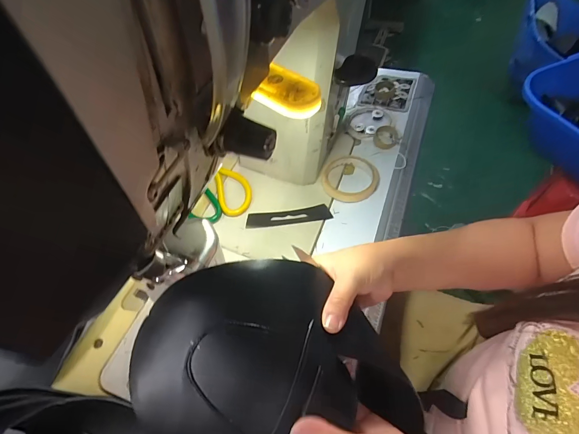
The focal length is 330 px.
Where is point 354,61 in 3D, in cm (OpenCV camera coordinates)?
(7.5, -17.9, 38.2)

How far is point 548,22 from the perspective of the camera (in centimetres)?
145.5

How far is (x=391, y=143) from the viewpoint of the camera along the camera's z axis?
58.4 cm

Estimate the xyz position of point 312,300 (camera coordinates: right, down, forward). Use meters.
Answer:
(0.020, 0.073, 0.288)

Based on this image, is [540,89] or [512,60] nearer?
[540,89]

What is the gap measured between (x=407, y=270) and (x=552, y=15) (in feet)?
5.83

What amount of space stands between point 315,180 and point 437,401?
1.132 feet

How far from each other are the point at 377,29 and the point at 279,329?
2234 millimetres

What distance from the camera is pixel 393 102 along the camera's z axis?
0.65 meters

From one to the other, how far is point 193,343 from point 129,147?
176 millimetres

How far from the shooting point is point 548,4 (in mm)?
1415

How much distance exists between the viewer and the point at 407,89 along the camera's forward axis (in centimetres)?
66.7

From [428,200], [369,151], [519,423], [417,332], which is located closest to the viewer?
[519,423]

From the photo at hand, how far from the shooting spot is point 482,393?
35.6 cm

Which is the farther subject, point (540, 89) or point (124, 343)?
point (540, 89)

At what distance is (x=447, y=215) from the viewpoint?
146.7cm

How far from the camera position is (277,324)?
0.897ft

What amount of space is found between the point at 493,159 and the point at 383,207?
1120 mm

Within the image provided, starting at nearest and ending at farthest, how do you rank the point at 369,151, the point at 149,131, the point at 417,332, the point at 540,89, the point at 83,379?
the point at 149,131, the point at 83,379, the point at 417,332, the point at 369,151, the point at 540,89

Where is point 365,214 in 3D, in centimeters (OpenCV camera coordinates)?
(11.8, -0.3, 51.6)

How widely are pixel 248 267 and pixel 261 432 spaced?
120 mm

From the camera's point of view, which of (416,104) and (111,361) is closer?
(111,361)

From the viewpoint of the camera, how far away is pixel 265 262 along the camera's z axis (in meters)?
0.28
